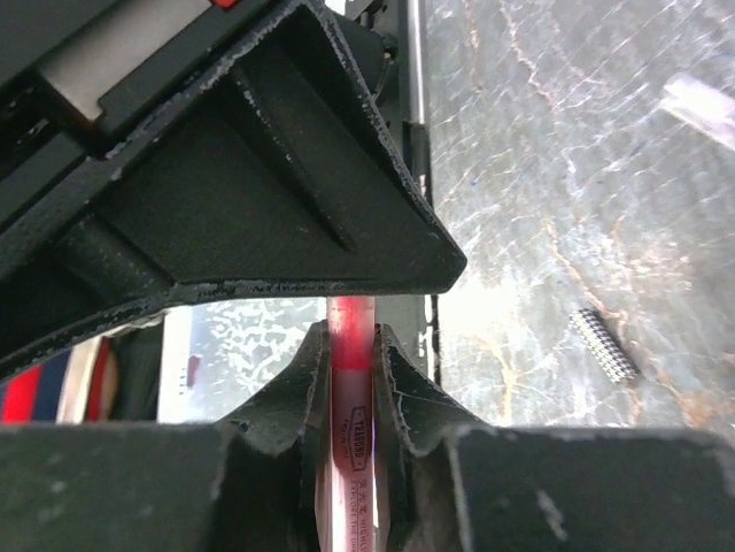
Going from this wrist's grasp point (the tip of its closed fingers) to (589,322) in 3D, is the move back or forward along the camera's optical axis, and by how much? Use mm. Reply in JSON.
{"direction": "forward", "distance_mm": 75}

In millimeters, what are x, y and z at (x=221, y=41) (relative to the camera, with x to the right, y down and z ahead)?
(-25, -40, 85)

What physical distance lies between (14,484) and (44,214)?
2.19 inches

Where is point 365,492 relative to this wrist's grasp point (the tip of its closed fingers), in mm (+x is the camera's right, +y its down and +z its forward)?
(3, 36, -29)

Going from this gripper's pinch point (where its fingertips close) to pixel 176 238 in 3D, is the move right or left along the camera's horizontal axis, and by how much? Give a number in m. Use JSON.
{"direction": "left", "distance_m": 0.033}

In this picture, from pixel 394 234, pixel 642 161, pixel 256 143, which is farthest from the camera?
pixel 642 161

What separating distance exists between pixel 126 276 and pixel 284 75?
0.055m

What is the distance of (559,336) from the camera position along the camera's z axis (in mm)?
240

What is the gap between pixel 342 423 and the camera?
0.123 m

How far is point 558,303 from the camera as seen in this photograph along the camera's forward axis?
0.243m

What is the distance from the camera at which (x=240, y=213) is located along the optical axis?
10.4 cm

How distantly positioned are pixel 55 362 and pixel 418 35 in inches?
35.80

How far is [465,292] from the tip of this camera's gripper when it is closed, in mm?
156

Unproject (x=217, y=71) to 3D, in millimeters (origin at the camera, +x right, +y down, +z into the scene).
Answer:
(-27, -36, 88)

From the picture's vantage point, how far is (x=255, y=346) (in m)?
0.500

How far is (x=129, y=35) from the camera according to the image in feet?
0.249

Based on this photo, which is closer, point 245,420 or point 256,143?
point 245,420

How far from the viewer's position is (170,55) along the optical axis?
0.080m

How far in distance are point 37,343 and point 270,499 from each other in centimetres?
5.1

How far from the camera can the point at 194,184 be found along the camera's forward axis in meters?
0.098

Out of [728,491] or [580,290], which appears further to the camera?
[580,290]

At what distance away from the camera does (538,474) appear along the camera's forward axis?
33 mm

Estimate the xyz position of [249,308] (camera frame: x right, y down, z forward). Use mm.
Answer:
(-124, 35, 522)

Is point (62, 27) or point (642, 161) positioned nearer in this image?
point (62, 27)

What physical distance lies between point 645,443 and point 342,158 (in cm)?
9.7

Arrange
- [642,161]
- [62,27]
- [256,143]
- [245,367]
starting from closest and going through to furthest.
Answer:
[62,27] → [256,143] → [642,161] → [245,367]

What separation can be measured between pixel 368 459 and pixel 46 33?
106 millimetres
